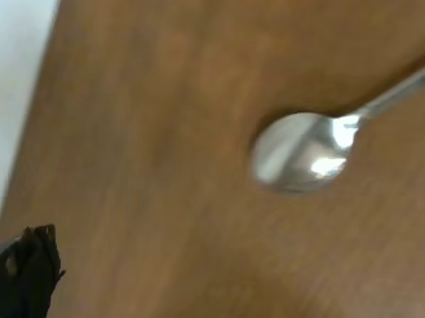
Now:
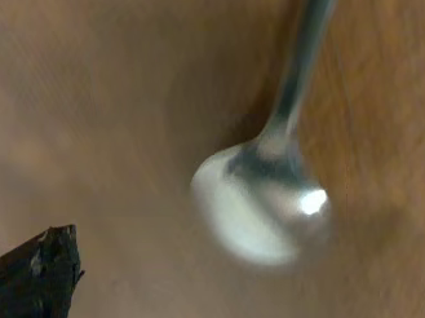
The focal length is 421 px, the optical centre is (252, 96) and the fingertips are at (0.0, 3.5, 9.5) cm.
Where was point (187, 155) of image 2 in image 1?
[281, 107]
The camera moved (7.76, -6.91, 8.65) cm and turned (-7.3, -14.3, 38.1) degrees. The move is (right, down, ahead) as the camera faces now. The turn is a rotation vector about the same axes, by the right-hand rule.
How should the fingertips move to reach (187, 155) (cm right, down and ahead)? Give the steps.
Same point in image 1: (281, 107)
Lens distortion: small
With the camera's turn undone = (281, 107) rotated by (7.3, 14.3, -38.1) degrees = (366, 0)
Disparity in x = 366 − 187 = 179 px
Pixels from centre = 366 − 252 = 114 px
Depth = (focal length × move right − pixels from centre × move ahead) ÷ disparity = (421 × 7.76 − 114 × 8.65) ÷ 179 = (3266.96 − 986.1) ÷ 179 = 2280.86 ÷ 179 = 12.7 cm
Right of the camera = (x − centre x) × depth ÷ focal length = (187 − 252) × 12.7 ÷ 421 = -2.0 cm
Down from the camera = (y − centre y) × depth ÷ focal length = (155 − 96) × 12.7 ÷ 421 = 1.8 cm
Offset = (right, down, depth) − fingertips = (-2.0, 1.8, 12.7) − (0.0, 3.5, 9.5) = (-2.0, -1.7, 3.2) cm
Between the fingers? no
